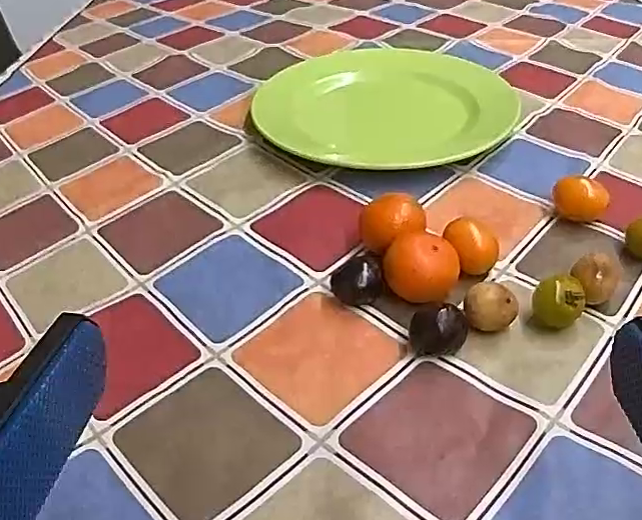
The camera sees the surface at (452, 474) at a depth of 25.2 cm.
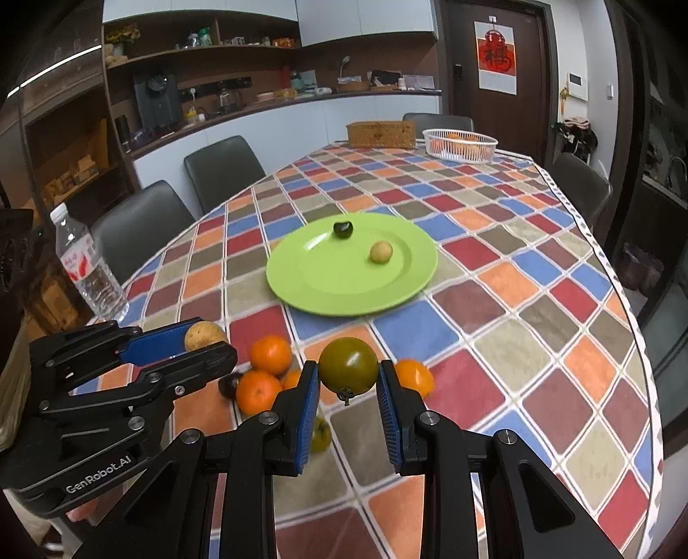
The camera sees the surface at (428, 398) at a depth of 20.2 cm.
